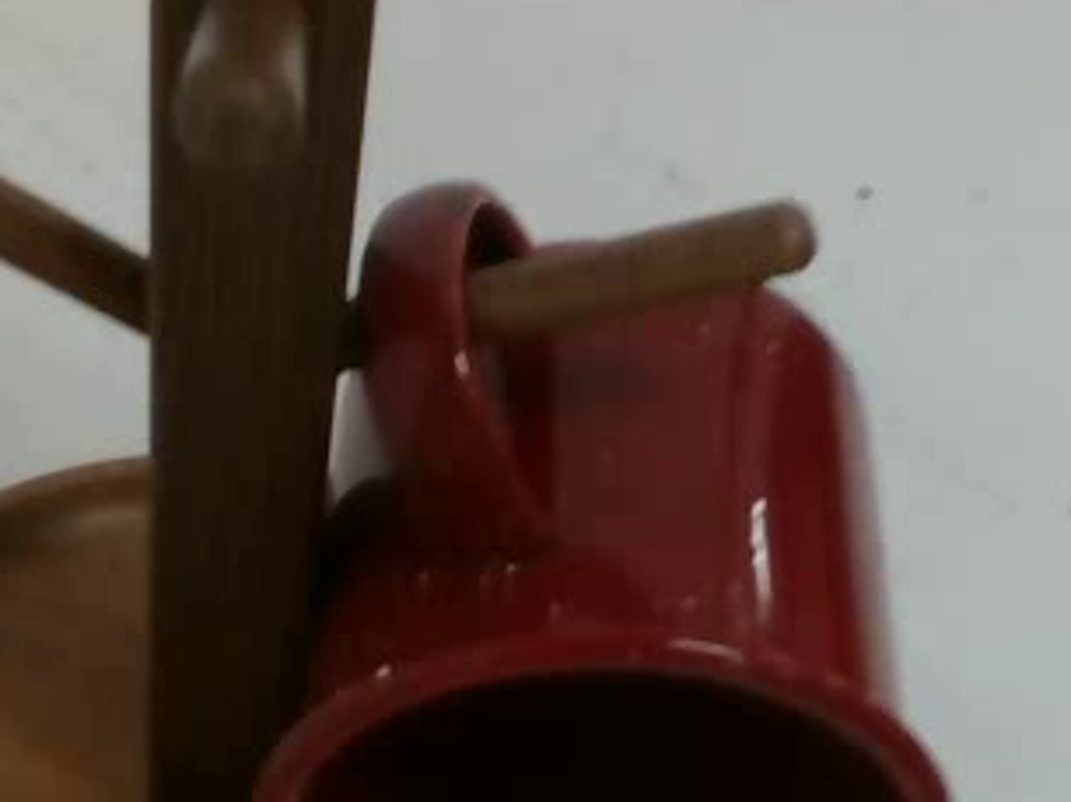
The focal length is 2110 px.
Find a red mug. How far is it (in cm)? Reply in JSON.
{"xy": [607, 628], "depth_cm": 26.5}
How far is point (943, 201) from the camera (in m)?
0.51
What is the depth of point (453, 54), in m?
0.51
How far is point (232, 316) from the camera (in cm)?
25.3
